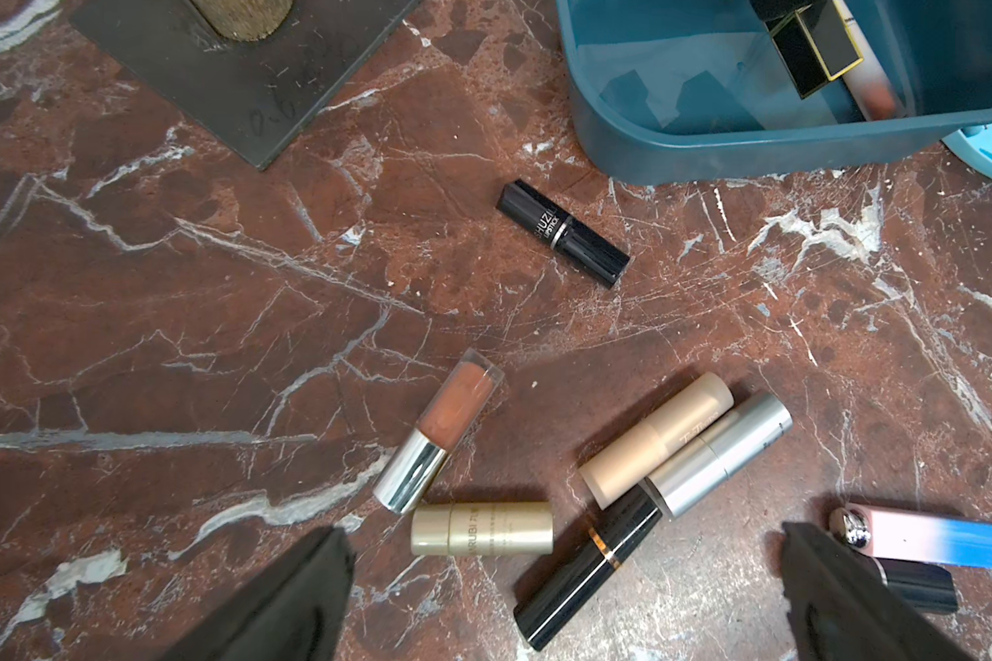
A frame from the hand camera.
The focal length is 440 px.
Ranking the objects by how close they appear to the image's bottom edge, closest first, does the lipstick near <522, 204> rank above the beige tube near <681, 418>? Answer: No
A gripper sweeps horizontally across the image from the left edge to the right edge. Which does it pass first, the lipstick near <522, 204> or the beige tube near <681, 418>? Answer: The lipstick
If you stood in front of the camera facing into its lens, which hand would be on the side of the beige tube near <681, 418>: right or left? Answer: Left
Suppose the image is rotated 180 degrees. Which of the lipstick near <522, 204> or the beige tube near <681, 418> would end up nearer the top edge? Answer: The beige tube
